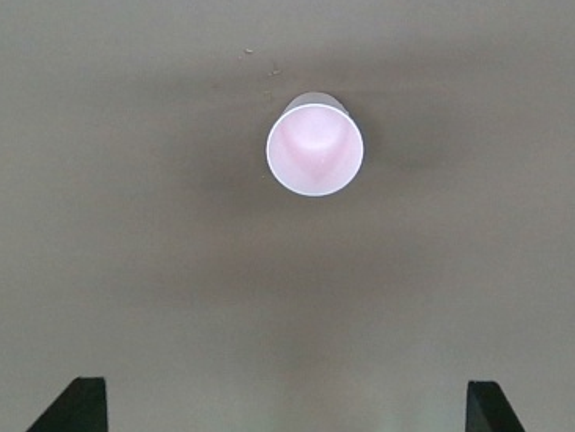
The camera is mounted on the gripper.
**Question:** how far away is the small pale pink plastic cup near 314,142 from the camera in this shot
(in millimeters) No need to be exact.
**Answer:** 530

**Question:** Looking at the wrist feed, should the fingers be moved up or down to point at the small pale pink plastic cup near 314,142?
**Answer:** up

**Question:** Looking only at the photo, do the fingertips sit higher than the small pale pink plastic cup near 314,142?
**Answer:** no

